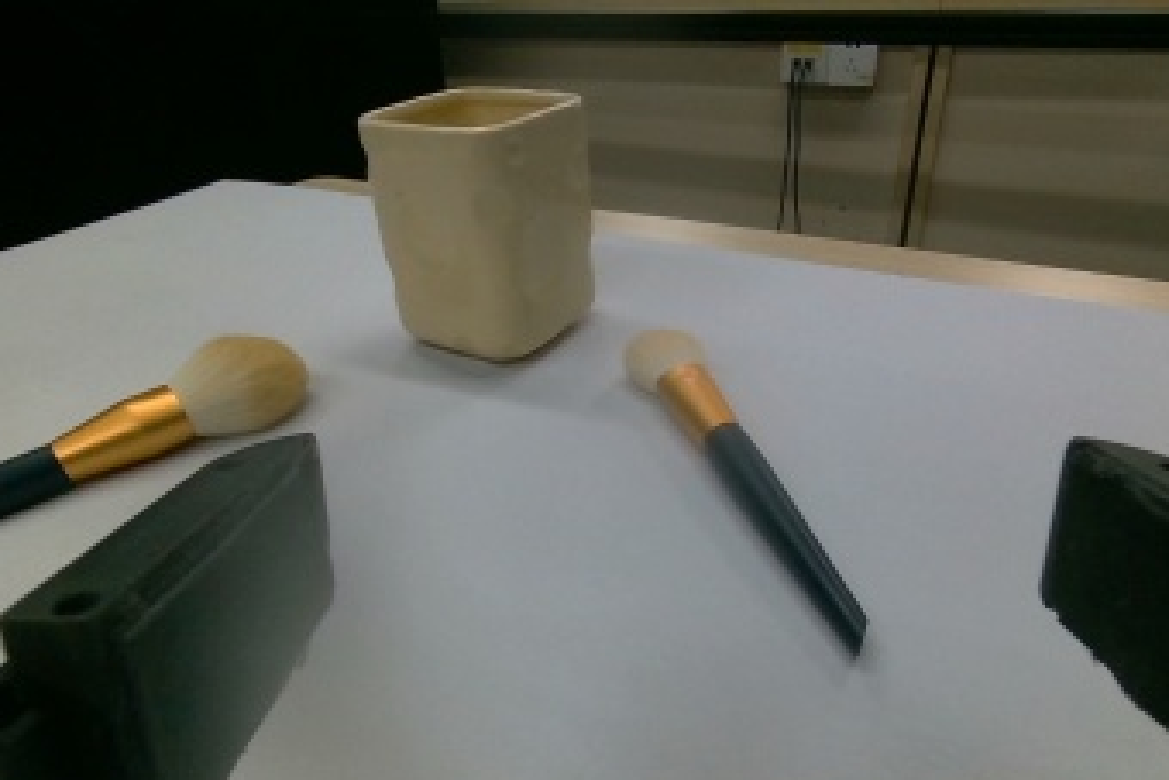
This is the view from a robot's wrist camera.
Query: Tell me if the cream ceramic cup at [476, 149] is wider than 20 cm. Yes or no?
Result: No.
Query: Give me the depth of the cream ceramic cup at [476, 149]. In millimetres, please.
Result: Looks like 293 mm.
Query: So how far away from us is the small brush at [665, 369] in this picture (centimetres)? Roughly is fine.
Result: Estimated at 31 cm.
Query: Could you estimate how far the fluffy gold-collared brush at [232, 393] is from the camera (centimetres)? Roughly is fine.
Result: The depth is 30 cm.
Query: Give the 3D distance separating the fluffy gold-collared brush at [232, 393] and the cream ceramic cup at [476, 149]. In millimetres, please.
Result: Approximately 139 mm.
